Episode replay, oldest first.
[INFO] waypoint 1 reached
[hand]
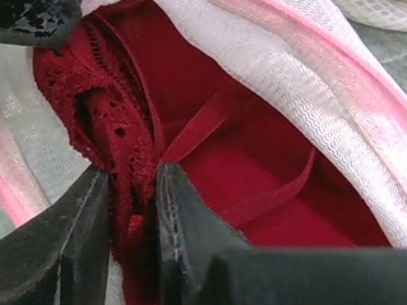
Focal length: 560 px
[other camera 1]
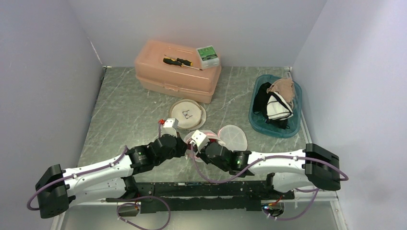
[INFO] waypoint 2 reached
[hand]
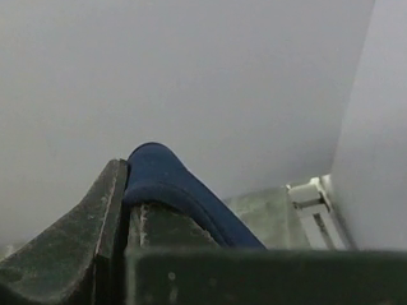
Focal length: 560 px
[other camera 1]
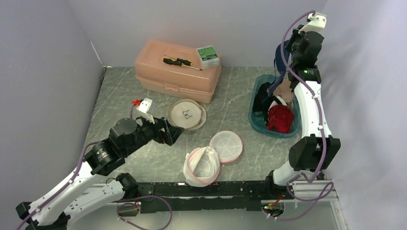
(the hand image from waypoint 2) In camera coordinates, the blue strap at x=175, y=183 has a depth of 0.120 meters.
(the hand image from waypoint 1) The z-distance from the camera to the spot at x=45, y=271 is 0.074 meters.
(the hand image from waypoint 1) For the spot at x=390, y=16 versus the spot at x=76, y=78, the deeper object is the spot at x=390, y=16.
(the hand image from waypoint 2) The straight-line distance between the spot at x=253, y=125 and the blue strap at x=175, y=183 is 0.469 meters.
